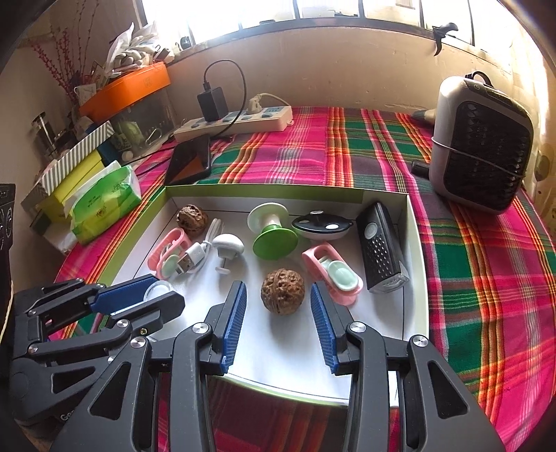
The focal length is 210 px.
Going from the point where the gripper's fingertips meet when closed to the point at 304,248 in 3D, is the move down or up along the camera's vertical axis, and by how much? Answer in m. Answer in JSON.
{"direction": "up", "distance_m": 0.024}

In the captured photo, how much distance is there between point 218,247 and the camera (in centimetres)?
16.4

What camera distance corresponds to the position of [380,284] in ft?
0.400

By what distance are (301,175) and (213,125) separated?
9.53 inches

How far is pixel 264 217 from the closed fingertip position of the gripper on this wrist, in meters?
0.061

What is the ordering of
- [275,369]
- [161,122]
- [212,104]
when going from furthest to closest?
[161,122], [212,104], [275,369]

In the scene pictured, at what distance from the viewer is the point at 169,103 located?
0.475 m

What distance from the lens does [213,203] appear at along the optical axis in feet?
0.691

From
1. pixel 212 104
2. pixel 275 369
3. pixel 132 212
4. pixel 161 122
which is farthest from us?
pixel 161 122

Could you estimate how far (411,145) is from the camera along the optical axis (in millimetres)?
259

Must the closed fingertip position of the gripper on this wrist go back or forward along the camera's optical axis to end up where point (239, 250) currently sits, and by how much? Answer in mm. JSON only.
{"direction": "forward", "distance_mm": 34}

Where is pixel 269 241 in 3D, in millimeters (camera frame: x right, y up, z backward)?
(-5, -6, -151)

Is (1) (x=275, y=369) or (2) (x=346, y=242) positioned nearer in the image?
(1) (x=275, y=369)

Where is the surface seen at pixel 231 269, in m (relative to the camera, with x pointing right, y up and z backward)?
(-0.037, -0.029, -0.169)

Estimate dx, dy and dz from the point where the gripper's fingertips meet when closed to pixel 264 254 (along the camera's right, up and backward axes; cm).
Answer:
(-1.0, 2.1, -3.0)

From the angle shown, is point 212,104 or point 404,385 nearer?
point 404,385

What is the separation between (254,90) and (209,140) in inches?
8.39

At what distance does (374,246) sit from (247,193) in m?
0.117

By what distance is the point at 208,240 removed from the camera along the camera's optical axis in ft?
0.603

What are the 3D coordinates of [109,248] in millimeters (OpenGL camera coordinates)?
(-223, -20, -221)

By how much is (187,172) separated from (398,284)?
0.286 metres

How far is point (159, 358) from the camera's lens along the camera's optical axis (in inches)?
2.47

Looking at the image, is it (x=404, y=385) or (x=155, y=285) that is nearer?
(x=404, y=385)

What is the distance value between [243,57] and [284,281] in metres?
0.516

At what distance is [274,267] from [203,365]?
0.105m

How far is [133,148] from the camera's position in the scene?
429mm

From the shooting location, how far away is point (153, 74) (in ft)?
1.147
